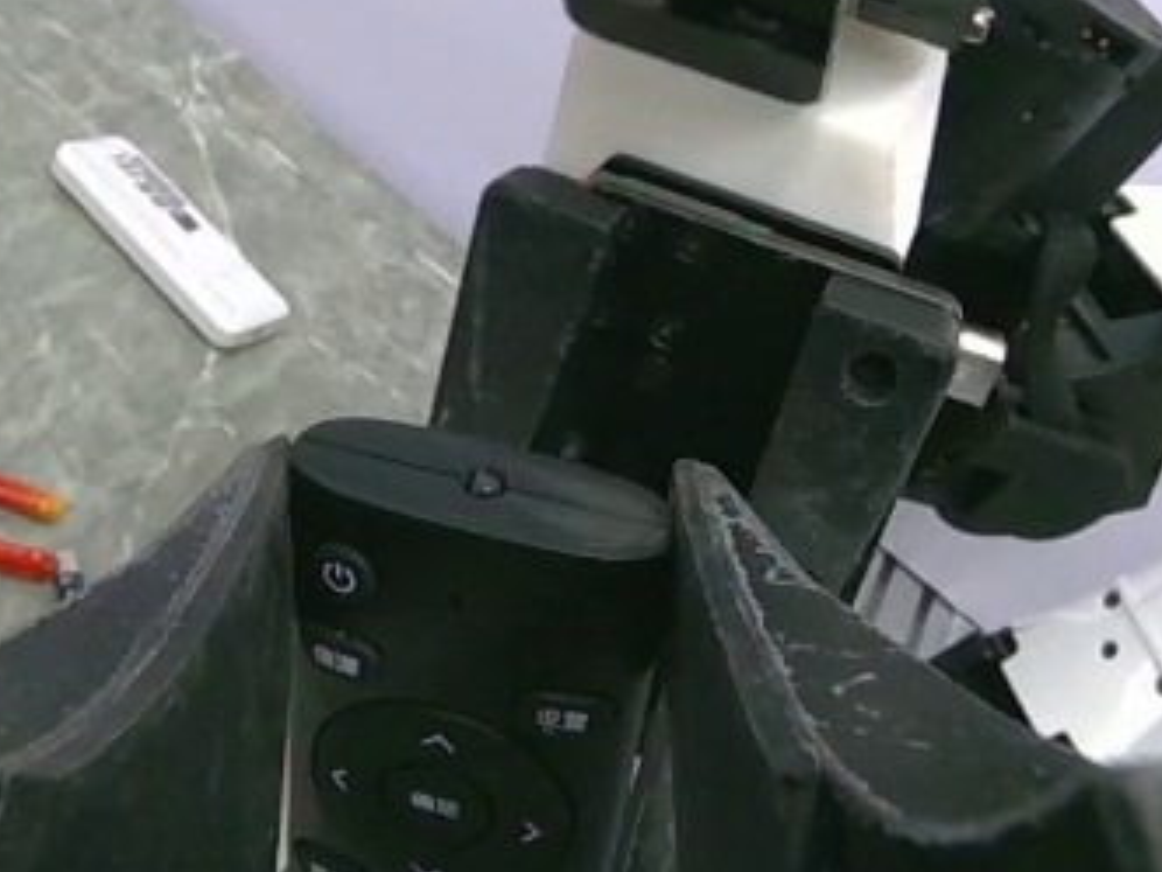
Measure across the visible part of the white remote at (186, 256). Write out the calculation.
Real size ≈ 13.4 cm
Edges: (76, 140), (261, 336)
Apparent size = √((261 - 76)² + (336 - 140)²) = 270 px
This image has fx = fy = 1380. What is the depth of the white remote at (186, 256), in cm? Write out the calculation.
Distance = focal length × real size / apparent size = 1380 × 13.4 / 270 = 68.5 cm
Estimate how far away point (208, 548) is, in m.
0.112
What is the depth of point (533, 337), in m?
0.202
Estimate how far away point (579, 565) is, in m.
0.127
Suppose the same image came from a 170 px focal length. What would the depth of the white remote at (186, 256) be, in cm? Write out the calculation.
Distance = focal length × real size / apparent size = 170 × 13.4 / 270 = 8.4 cm
